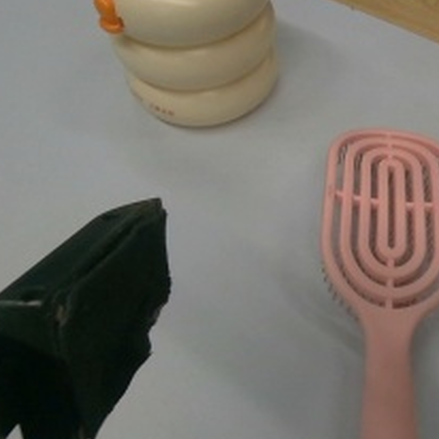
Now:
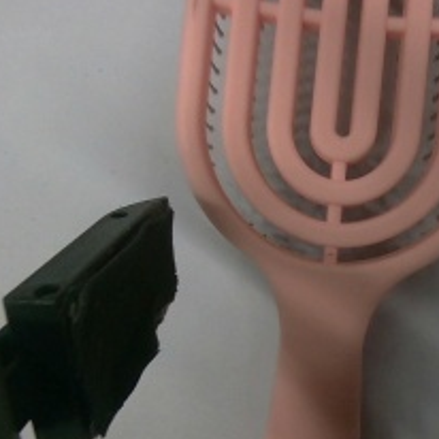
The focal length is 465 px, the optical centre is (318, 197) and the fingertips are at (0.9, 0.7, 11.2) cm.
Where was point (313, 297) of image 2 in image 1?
[382, 326]
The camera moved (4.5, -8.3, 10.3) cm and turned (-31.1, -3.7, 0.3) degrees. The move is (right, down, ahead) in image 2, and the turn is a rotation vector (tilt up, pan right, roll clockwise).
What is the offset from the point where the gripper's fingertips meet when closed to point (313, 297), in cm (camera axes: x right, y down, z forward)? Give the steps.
In image 1: (382, 326)
Lens distortion: small
Corrected for the turn = (382, 326) rotated by (31.1, 3.7, -0.3) degrees = (414, 67)
Parallax in y = 67 - 297 = -230 px
Pixels from centre = 67 - 197 = -130 px
Depth = (focal length × move down - pixels from centre × move ahead) / parallax = (465 × (-8.3) - (-130) × 10.3) / (-230) = (-3859.5 - (-1339)) / (-230) = -2520.5 / (-230) = 11.0 cm
Right of the camera = (x - centre x) × depth / focal length = (313 - 318) × 11.0 / 465 = -0.1 cm
Down from the camera = (y - centre y) × depth / focal length = (297 - 197) × 11.0 / 465 = 2.4 cm
Offset = (right, down, depth) - fingertips = (-0.1, 2.4, 11.0) - (0.9, 0.7, 11.2) = (-1.0, 1.7, -0.2) cm
Between the fingers? maybe
